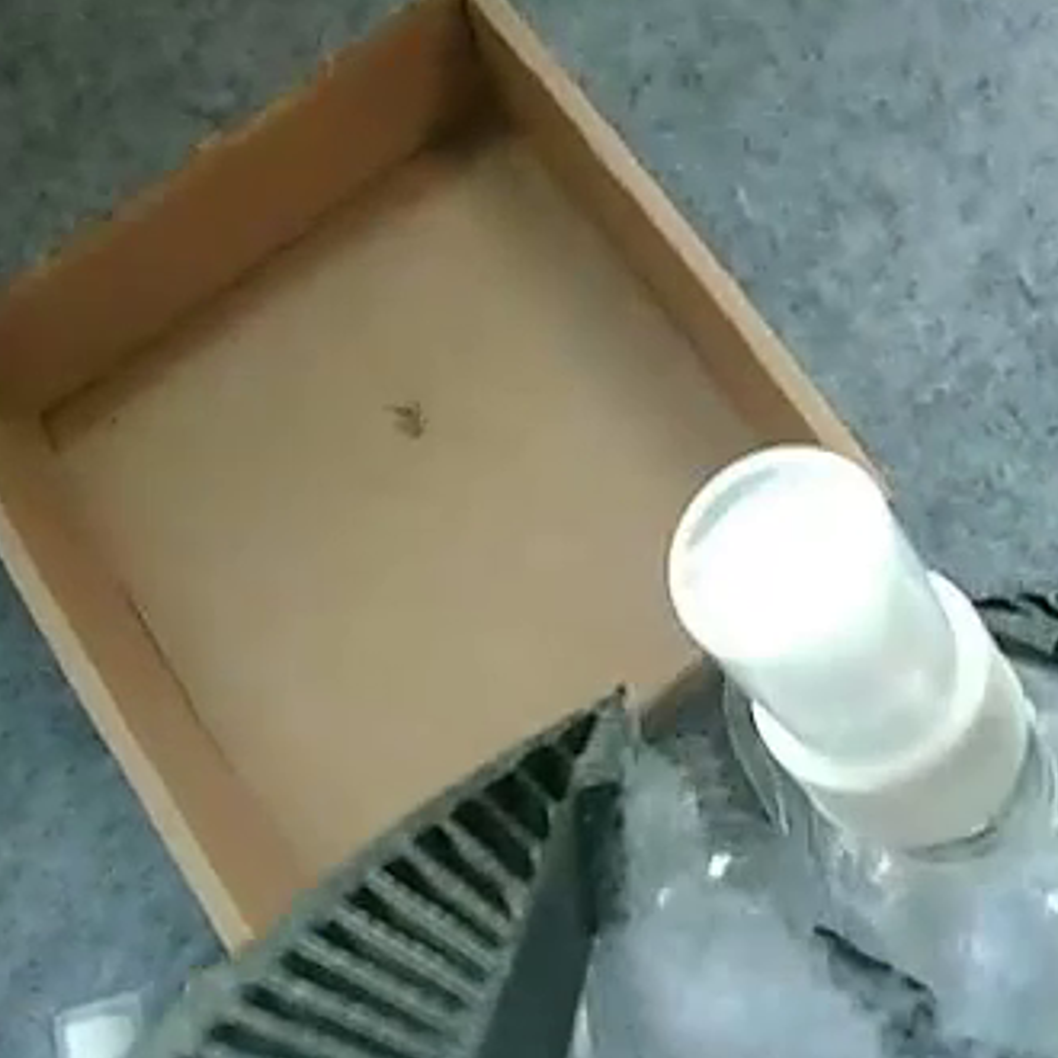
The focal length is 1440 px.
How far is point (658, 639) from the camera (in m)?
0.32
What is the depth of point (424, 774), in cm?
31.6
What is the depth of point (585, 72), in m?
0.36
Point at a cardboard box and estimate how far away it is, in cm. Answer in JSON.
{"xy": [344, 453], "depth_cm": 33.8}
